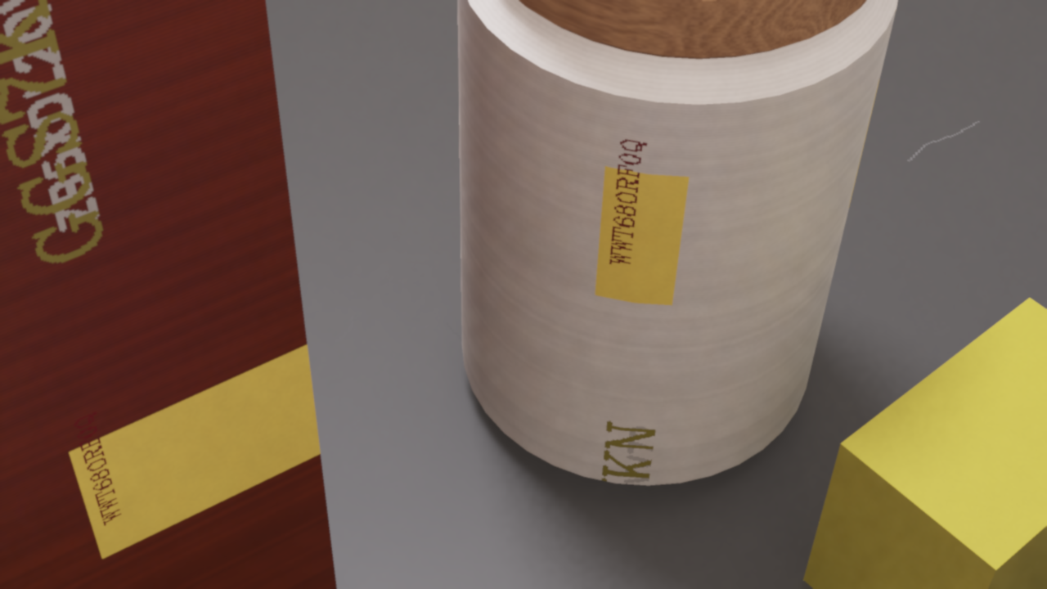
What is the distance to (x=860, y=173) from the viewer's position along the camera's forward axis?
0.404 m

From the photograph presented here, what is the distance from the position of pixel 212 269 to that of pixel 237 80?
0.033 m

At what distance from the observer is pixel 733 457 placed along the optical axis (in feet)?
1.085

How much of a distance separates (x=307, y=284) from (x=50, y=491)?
138mm

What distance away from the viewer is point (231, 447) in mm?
259

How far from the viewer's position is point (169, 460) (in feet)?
0.829

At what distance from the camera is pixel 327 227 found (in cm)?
38.7

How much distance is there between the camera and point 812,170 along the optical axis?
275 millimetres

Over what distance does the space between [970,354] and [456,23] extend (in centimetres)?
19.2

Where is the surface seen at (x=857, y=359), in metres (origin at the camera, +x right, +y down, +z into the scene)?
(0.076, 0.015, 0.362)

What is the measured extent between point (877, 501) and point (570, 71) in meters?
0.098

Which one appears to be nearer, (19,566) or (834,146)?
(19,566)

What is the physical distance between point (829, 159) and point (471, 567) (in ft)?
0.363

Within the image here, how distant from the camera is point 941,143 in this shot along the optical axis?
0.412 metres

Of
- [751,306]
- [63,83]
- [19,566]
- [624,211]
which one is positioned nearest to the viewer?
[63,83]

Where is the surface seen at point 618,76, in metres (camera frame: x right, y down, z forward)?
(0.015, -0.035, 0.255)

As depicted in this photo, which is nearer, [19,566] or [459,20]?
[19,566]

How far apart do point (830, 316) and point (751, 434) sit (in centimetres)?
5.4

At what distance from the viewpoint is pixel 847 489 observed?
294 mm

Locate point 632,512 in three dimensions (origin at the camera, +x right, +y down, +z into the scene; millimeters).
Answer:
(23, 45, 332)

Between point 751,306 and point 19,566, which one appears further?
point 751,306

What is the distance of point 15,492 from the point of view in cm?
23.7

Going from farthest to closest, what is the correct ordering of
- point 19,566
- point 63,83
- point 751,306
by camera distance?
point 751,306 → point 19,566 → point 63,83
